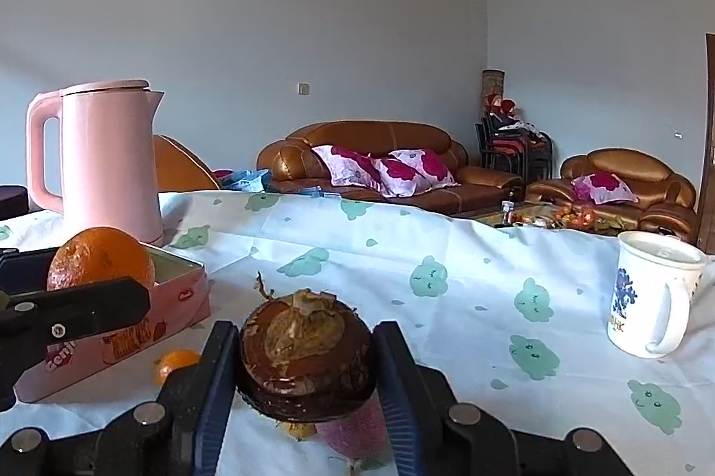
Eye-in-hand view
Would the pink kettle need to be nudged right or left to be horizontally centred in the image?
Right.
The pink kettle: which way does the brown taro root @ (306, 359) have to move to get there, right or left?
Left.
Would getting the brown taro root to the white mug involve moving it closer to the camera or farther from the camera?
Farther.
Left or right: which way does the white mug travel to reach the brown taro root in this shot?
Left.
Would a robot that picked up the brown taro root and carried it to the pink kettle need to move it farther from the camera or closer to the camera?
Farther.
Does the brown taro root have a width below 6 cm?
Yes.
Tell me whether the pink kettle needs to go down or up in the image to reach the white mug.
Down.
Toward the brown taro root, does the pink kettle need to move up or down in the image?
Down.
